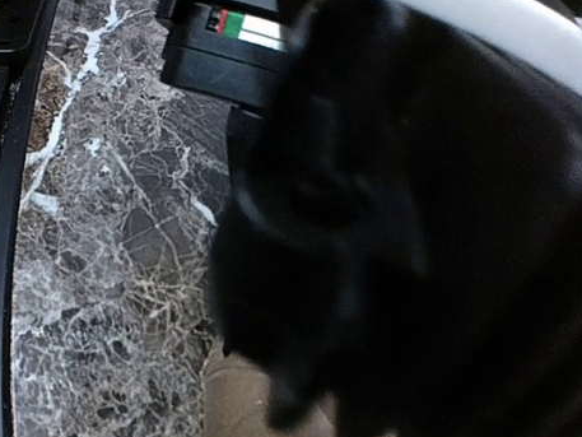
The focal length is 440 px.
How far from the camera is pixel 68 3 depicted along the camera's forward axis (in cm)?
27.4

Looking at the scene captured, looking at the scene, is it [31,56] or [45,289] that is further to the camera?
[31,56]

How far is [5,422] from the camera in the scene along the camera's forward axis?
0.337 feet

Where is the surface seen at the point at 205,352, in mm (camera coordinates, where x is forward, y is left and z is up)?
(147, 30, -47)

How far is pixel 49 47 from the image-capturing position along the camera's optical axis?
22.9 cm

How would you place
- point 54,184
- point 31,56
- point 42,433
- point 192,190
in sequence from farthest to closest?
1. point 31,56
2. point 192,190
3. point 54,184
4. point 42,433

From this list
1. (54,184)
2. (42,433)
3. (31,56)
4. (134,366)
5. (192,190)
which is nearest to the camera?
(42,433)

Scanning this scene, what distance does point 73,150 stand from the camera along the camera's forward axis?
0.599 feet

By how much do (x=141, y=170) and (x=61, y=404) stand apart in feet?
0.365

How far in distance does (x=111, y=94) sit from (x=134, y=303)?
0.129 metres

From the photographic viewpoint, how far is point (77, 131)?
7.55 inches

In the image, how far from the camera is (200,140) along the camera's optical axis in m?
0.218

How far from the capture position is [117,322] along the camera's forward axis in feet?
0.460

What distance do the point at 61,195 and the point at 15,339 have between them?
6.7 cm

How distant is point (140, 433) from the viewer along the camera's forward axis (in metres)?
0.119

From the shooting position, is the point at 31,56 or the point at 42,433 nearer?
the point at 42,433

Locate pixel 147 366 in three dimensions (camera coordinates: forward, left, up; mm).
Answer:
(134, 47, -49)

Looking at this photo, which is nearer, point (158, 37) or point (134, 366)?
point (134, 366)

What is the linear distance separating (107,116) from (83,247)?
3.31 inches

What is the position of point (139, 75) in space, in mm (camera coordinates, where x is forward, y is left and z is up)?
(239, 88, 86)

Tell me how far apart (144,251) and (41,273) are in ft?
0.136

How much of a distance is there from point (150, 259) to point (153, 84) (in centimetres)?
12.3

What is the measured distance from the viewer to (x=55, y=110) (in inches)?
7.71
